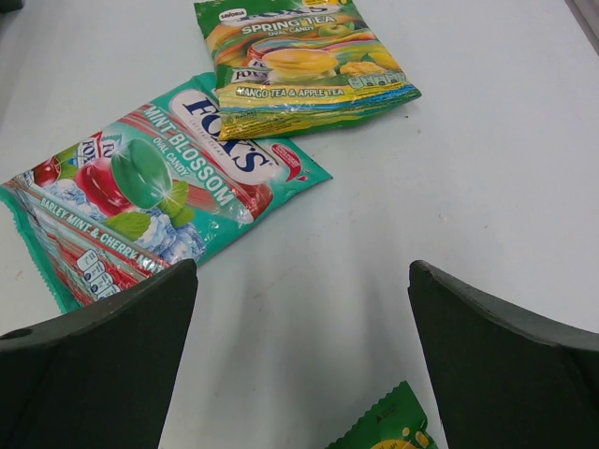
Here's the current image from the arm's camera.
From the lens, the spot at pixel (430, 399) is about 18.0 cm away.
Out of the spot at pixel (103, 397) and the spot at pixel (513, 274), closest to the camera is the spot at pixel (103, 397).
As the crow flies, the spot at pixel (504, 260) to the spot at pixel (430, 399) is 9.0 cm.
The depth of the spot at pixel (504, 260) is 20.9 cm.
